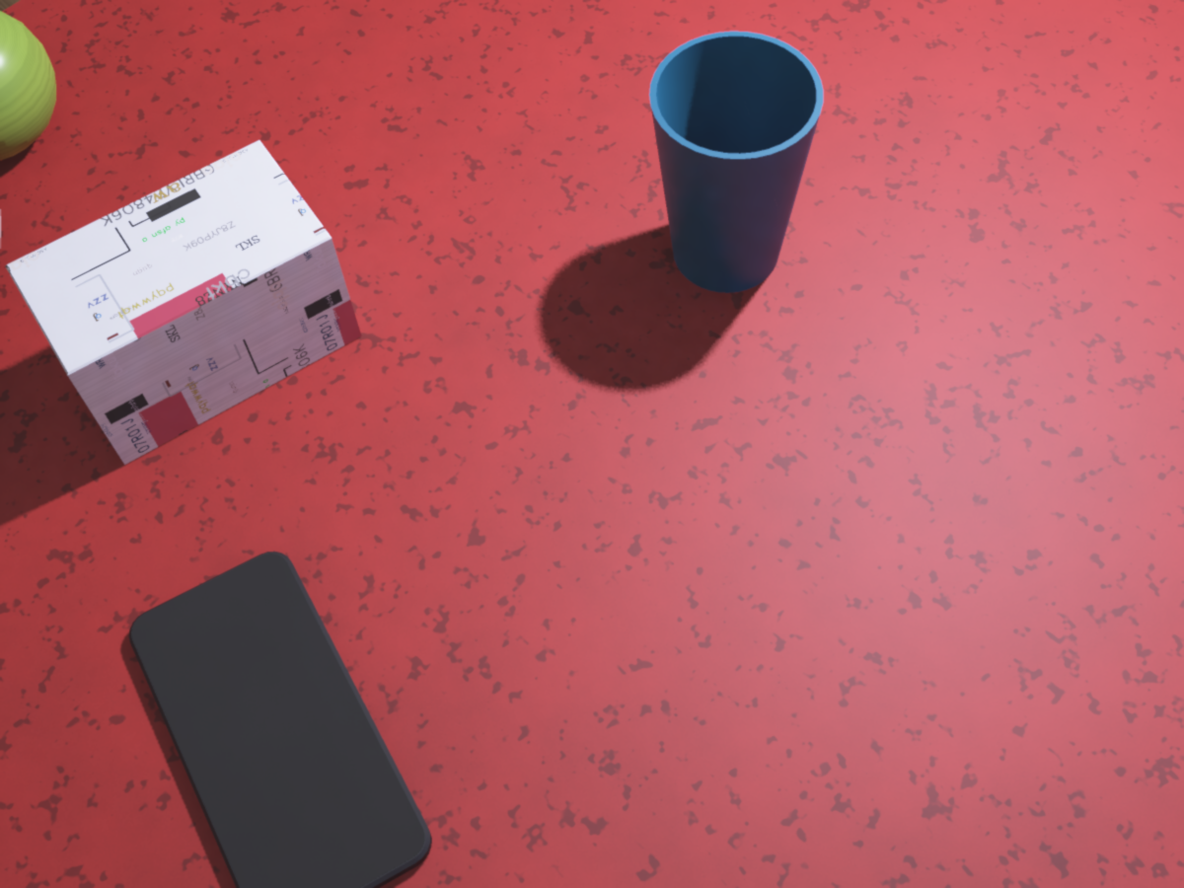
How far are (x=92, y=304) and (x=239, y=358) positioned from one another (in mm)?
70

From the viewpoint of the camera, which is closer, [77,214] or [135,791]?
[135,791]

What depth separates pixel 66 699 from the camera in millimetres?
617

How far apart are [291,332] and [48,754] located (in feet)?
0.702

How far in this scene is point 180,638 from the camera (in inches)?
24.41

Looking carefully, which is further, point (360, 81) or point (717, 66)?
point (360, 81)

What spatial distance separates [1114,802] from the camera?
576 millimetres

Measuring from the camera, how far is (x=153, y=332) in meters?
0.620

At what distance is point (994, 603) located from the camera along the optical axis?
62.2cm

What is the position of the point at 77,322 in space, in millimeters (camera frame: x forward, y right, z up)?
(622, -222, 53)

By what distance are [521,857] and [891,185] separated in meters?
0.389

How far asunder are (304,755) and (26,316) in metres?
0.285

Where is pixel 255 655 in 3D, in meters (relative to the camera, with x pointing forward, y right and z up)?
(0.615, -0.144, -0.090)

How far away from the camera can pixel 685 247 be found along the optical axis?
692 millimetres

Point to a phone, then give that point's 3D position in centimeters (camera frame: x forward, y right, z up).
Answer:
(277, 734), at (59.6, -13.0, -12.0)

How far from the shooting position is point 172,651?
617mm

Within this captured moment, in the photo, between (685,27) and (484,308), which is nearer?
(484,308)

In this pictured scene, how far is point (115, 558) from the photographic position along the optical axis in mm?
650

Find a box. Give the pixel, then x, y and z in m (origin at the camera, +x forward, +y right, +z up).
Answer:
(189, 299), at (0.626, -0.175, 0.063)
